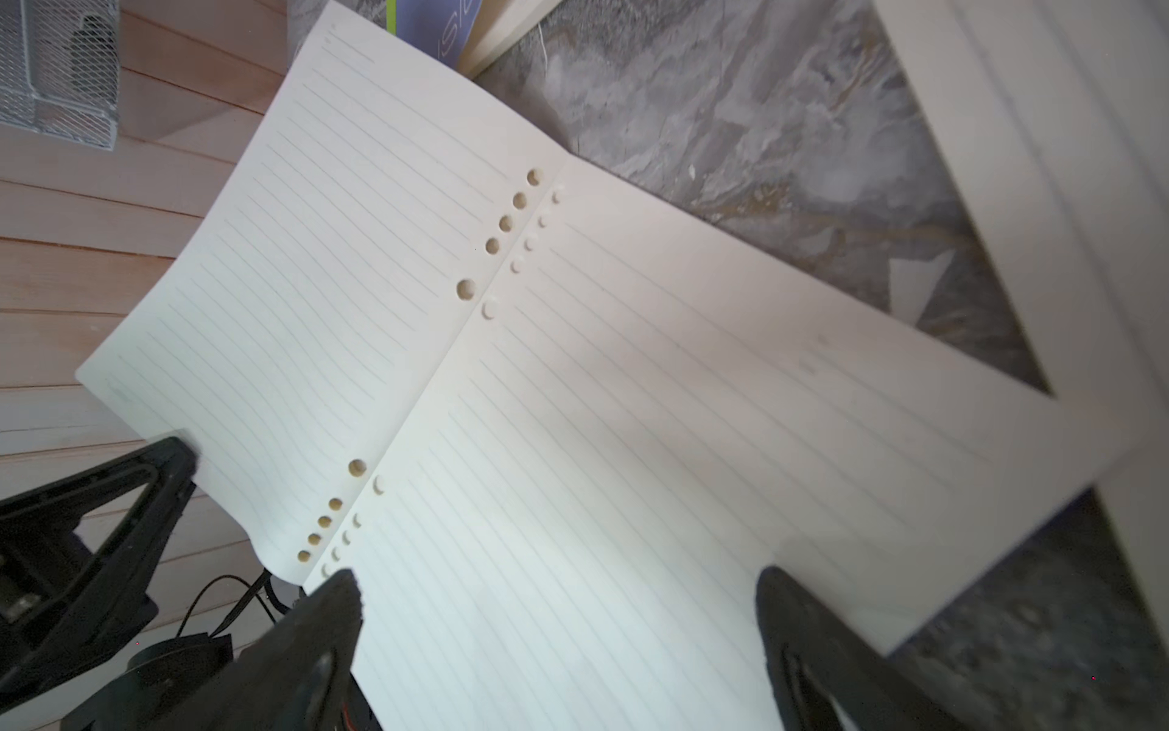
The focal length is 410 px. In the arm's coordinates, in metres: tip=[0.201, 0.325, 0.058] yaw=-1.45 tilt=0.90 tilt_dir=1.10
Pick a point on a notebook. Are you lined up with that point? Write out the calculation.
Notebook: pixel (505, 394)
Spot straight below the gripper: (648, 547)
Gap right in the picture: about -0.054 m
Gap up in the picture: about 0.039 m
Picture right, in the arm's axes = (cos(yaw), sin(yaw)) = (cos(-1.45), sin(-1.45)) = (0.121, -0.993)
Picture up, in the arm's axes = (-sin(yaw), cos(yaw)) = (0.993, 0.121)
Move = gap right * picture right + gap up * picture up = -0.054 * (0.121, -0.993) + 0.039 * (0.993, 0.121) = (0.032, 0.058) m
Goal = tip + move = (0.201, 0.325) + (0.032, 0.058) = (0.233, 0.383) m
Distance to move = sqrt(0.032^2 + 0.058^2) = 0.066 m
Lined up (within 0.02 m)? 0.066 >= 0.02, so no
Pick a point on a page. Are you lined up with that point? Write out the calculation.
Page: pixel (277, 351)
Spot straight below the gripper: (648, 547)
Gap right in the picture: about -0.149 m
Gap up in the picture: about 0.053 m
Picture right, in the arm's axes = (cos(yaw), sin(yaw)) = (cos(-1.45), sin(-1.45)) = (0.121, -0.993)
Picture up, in the arm's axes = (-sin(yaw), cos(yaw)) = (0.993, 0.121)
Move = gap right * picture right + gap up * picture up = -0.149 * (0.121, -0.993) + 0.053 * (0.993, 0.121) = (0.035, 0.154) m
Goal = tip + move = (0.201, 0.325) + (0.035, 0.154) = (0.236, 0.479) m
Distance to move = sqrt(0.035^2 + 0.154^2) = 0.158 m
Lined up (within 0.02 m)? 0.158 >= 0.02, so no
